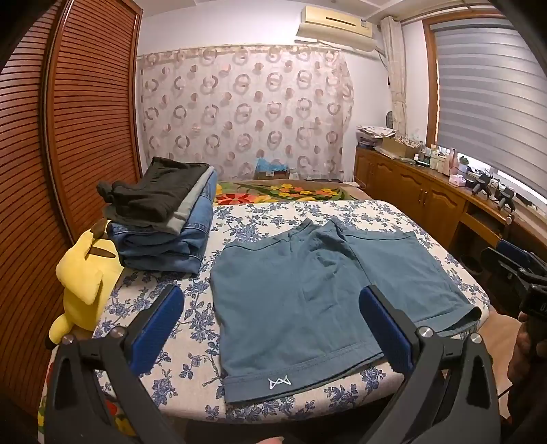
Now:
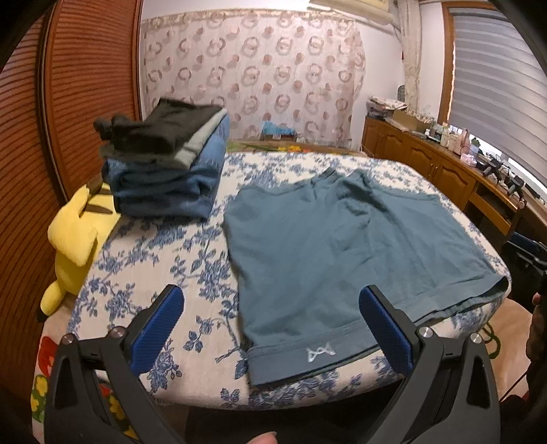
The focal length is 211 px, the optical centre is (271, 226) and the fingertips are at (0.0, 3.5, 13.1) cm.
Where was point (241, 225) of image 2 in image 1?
[224, 281]
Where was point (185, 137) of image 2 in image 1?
[175, 206]
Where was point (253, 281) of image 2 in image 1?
[231, 328]
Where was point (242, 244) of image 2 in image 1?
[224, 298]
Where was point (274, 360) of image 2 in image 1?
[243, 386]
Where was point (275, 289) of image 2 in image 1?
[249, 333]
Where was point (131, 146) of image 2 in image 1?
[130, 214]
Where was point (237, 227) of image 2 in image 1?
[220, 283]
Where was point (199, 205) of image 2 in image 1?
[190, 263]
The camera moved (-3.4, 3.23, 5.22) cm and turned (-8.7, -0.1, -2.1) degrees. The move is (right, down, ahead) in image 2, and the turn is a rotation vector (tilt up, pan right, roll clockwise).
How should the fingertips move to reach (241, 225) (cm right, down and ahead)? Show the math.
Same point in image 1: (224, 281)
Lens distortion: too large to triangulate
Depth by eye ≈ 24.4 cm
Right of the camera ≈ -3.6 cm
Down from the camera ≈ -0.2 cm
From the fingertips = (right, down, depth) − fingertips = (-3.6, -0.2, 24.4) − (0.0, 3.5, 13.1) = (-3.6, -3.7, 11.3) cm
Between the fingers? no
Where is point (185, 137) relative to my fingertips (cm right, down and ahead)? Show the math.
Same point in image 1: (175, 206)
Lens distortion: too large to triangulate
Depth by eye ≈ 23.1 cm
Right of the camera ≈ -10.8 cm
Down from the camera ≈ -11.2 cm
From the fingertips = (right, down, depth) − fingertips = (-10.8, -11.2, 23.1) − (0.0, 3.5, 13.1) = (-10.8, -14.7, 10.0) cm
Between the fingers? no
